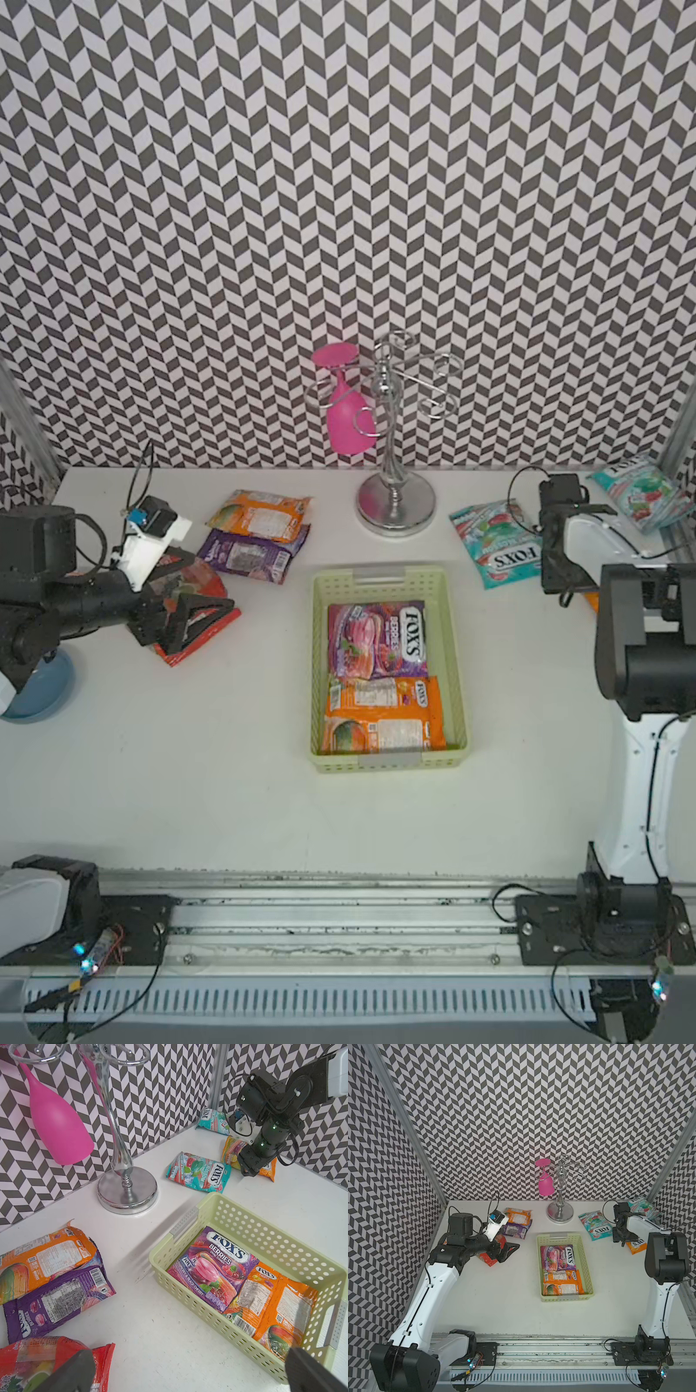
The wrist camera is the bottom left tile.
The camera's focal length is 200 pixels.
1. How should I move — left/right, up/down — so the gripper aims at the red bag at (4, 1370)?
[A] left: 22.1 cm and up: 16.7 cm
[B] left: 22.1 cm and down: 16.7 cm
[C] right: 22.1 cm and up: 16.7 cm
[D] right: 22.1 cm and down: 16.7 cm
B
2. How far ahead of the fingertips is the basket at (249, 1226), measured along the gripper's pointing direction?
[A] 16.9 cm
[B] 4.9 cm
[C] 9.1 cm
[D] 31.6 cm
D
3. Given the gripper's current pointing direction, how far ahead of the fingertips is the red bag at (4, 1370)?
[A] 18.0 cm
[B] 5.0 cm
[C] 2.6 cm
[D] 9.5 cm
D
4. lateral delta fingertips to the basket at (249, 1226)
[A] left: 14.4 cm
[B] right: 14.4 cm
B
